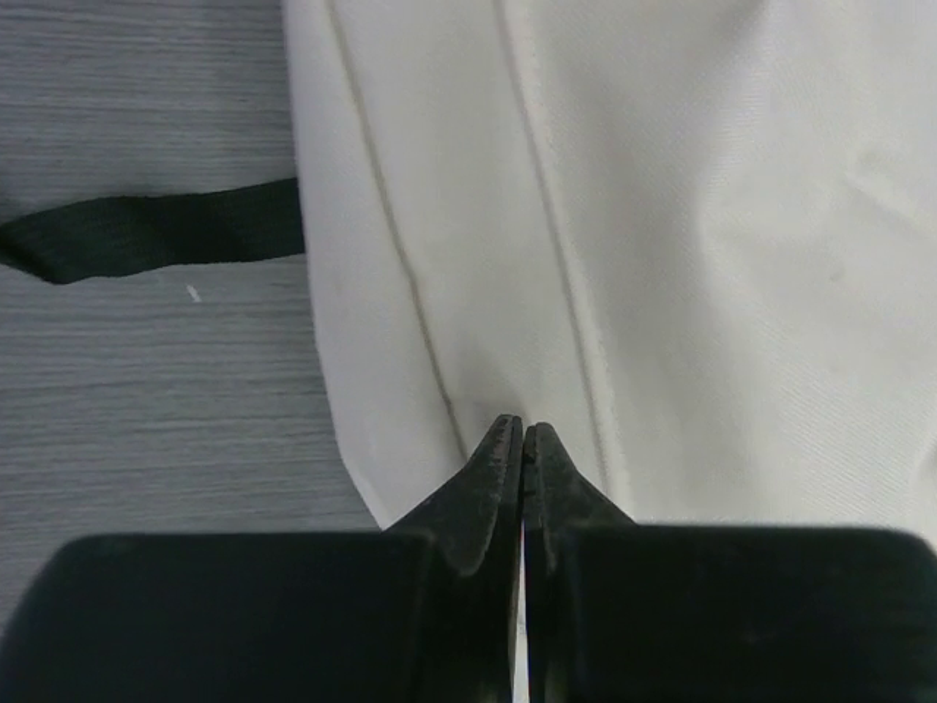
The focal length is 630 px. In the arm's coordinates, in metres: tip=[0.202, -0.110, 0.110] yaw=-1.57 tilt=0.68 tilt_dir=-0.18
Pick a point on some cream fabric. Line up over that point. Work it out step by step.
Cream fabric: pixel (791, 218)
Where the gripper would land: (499, 383)
Error right in the image ≈ 0.091 m
Error up in the image ≈ 0.050 m
Image right, in the arm's axes = (cos(yaw), sin(yaw)) = (cos(-1.57), sin(-1.57)) = (0.001, -1.000)
Image up, in the arm's axes = (-sin(yaw), cos(yaw)) = (1.000, 0.001)
Move = error right × image right + error up × image up = 0.091 × (0.001, -1.000) + 0.050 × (1.000, 0.001) = (0.050, -0.091) m
Goal = tip + move = (0.202, -0.110) + (0.050, -0.091) = (0.252, -0.201) m
Length of the move = √(0.050² + (-0.091)²) = 0.104 m
Lined up to begin with (within 0.02 m)? 0.104 ≥ 0.02, so no
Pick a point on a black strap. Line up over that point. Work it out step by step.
Black strap: pixel (129, 233)
Where the gripper would land: (499, 383)
Error right in the image ≈ -0.121 m
Error up in the image ≈ 0.045 m
Image right, in the arm's axes = (cos(yaw), sin(yaw)) = (cos(-1.57), sin(-1.57)) = (0.001, -1.000)
Image up, in the arm's axes = (-sin(yaw), cos(yaw)) = (1.000, 0.001)
Move = error right × image right + error up × image up = -0.121 × (0.001, -1.000) + 0.045 × (1.000, 0.001) = (0.045, 0.121) m
Goal = tip + move = (0.202, -0.110) + (0.045, 0.121) = (0.247, 0.011) m
Length of the move = √(0.045² + 0.121²) = 0.129 m
Lined up to begin with (within 0.02 m)? 0.129 ≥ 0.02, so no
